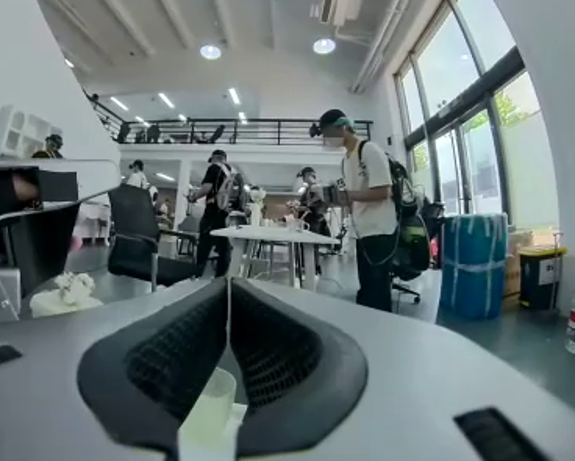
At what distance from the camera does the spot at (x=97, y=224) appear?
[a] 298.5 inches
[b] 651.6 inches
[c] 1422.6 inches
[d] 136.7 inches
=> d
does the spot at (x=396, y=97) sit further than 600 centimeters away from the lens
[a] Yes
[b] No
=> b
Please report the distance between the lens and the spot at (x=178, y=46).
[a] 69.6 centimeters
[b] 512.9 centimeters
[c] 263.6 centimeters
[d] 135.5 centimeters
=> b
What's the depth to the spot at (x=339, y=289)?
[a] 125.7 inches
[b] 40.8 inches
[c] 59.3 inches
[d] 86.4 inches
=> a
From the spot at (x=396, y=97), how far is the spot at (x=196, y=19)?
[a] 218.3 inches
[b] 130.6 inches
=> a
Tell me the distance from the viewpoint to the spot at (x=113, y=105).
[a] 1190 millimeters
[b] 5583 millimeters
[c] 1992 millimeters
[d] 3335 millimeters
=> b
